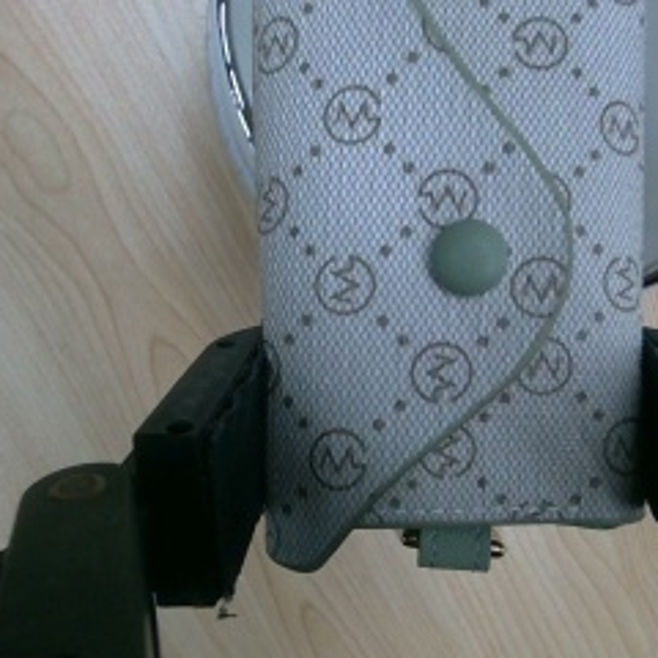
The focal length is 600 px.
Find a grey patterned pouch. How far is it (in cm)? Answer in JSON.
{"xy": [451, 259], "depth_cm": 7.7}
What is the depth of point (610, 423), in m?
0.083
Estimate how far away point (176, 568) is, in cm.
6.8
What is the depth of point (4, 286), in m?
0.180
